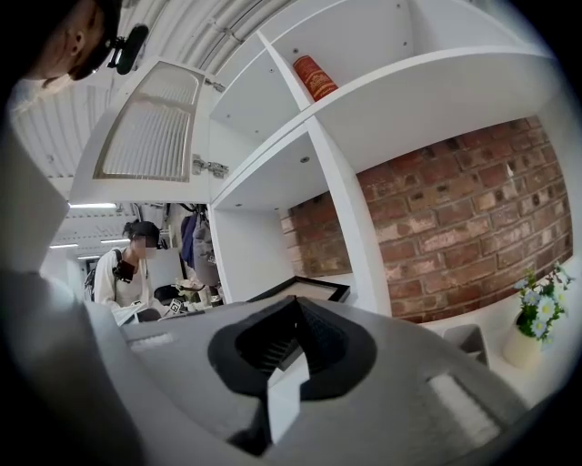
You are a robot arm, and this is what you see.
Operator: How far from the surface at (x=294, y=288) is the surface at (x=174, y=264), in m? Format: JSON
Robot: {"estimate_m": 2.382}
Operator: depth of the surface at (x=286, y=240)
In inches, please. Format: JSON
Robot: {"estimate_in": 22.4}
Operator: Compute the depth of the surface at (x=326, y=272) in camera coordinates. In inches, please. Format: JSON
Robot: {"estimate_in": 18.6}
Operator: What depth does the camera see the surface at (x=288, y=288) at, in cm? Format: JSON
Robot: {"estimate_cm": 23.5}
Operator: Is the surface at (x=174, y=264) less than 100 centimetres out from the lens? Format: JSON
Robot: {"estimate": false}
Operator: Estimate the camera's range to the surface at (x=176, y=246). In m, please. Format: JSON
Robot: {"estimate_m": 2.137}
